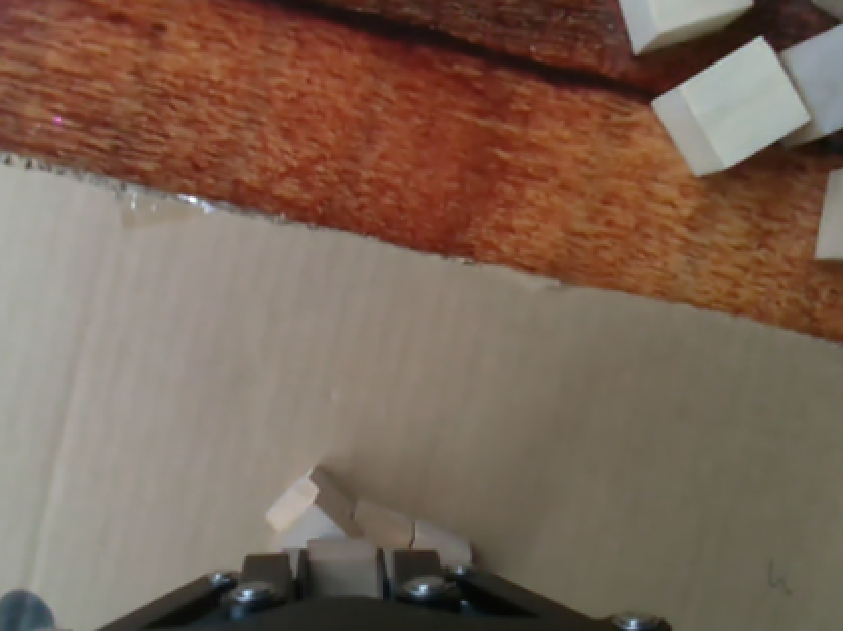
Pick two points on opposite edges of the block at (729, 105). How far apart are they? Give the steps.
Real size ≈ 3.0 cm
Edge pixels: (707, 68), (756, 151)
Size in the image = √((756 − 707)² + (151 − 68)²) = 96 px
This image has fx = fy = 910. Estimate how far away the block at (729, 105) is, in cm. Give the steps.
Distance from the camera = focal length × real size ÷ size in the image = 910 × 3.0 ÷ 96 = 28.4 cm
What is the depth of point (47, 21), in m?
0.32
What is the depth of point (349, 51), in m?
0.31
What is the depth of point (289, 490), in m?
0.31
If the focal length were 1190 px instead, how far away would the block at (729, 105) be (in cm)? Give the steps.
Distance from the camera = focal length × real size ÷ size in the image = 1190 × 3.0 ÷ 96 = 37.2 cm
